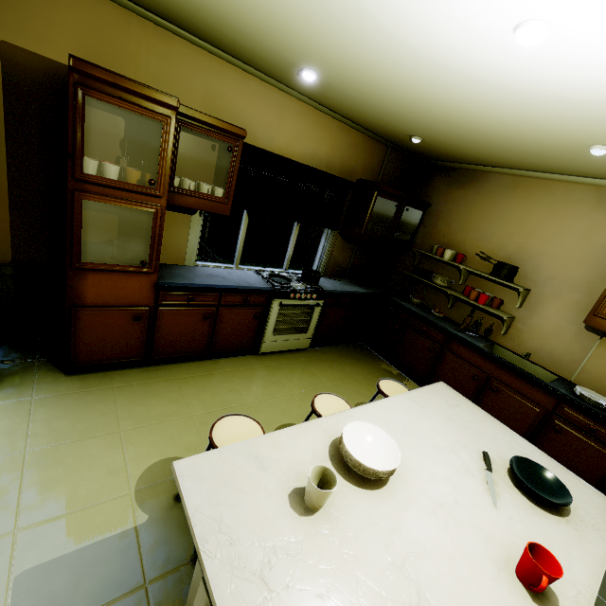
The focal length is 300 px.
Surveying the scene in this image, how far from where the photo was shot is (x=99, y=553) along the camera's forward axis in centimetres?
151

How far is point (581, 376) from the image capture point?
314 centimetres

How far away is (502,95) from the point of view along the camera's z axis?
1.97 meters

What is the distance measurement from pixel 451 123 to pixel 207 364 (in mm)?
3279

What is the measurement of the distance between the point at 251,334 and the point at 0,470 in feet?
6.90

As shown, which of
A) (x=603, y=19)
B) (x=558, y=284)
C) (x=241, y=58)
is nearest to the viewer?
(x=603, y=19)

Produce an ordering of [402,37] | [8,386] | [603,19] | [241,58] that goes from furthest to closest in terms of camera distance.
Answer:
[241,58] → [8,386] → [402,37] → [603,19]

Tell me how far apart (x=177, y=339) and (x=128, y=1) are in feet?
8.66

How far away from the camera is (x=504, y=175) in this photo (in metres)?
3.72

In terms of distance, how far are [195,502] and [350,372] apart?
2904 mm

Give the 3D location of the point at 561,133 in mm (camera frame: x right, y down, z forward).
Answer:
(1933, -1269, 2262)

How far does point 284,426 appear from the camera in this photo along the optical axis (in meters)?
2.64

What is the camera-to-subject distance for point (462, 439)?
1.84 m

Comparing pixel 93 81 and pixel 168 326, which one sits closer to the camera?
pixel 93 81

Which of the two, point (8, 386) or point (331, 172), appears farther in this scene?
point (331, 172)

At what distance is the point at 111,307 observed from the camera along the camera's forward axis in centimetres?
245

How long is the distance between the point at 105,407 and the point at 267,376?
1.46 metres

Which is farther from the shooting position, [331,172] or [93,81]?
[331,172]

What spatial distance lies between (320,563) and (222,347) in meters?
2.44

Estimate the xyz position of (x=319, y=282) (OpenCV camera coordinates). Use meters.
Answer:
(0.22, -0.27, 3.99)

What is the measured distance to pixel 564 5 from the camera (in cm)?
116

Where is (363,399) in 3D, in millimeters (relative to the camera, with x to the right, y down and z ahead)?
(665, 1063, 3352)

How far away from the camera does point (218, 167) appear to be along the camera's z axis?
9.59 ft
